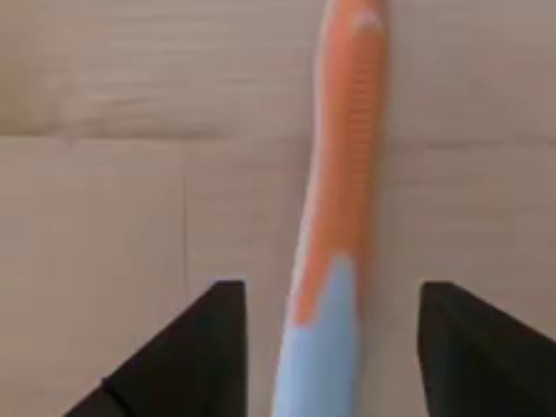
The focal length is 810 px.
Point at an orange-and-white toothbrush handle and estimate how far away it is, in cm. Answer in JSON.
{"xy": [331, 246], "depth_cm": 13.5}
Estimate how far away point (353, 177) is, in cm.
13.3
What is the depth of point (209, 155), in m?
0.14
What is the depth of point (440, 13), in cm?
12.9
